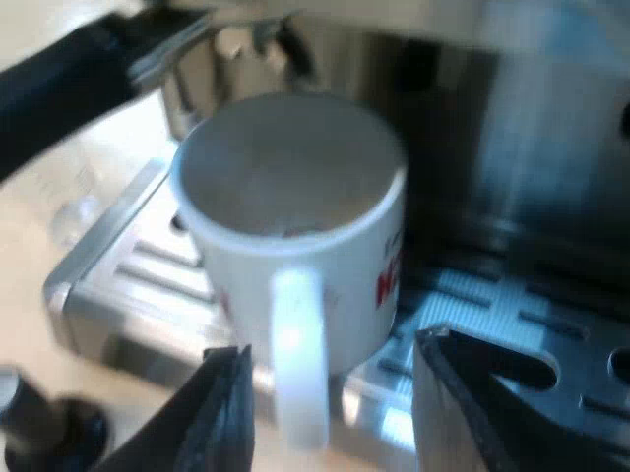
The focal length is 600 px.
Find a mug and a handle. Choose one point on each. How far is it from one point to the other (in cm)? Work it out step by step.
Mug: at (287, 181), depth ≈ 22.3 cm
Handle: at (298, 320), depth ≈ 18.1 cm
Gap across the image ≈ 4.7 cm
Depth gap = 22.3 − 18.1 = 4.2 cm
Total distance = √(gap across the image² + depth gap²) = √(4.7² + 4.2²) = 6.3 cm
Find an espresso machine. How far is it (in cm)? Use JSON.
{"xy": [504, 95], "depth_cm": 25.1}
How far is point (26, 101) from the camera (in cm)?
16.0
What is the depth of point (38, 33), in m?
0.541
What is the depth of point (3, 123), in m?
0.157
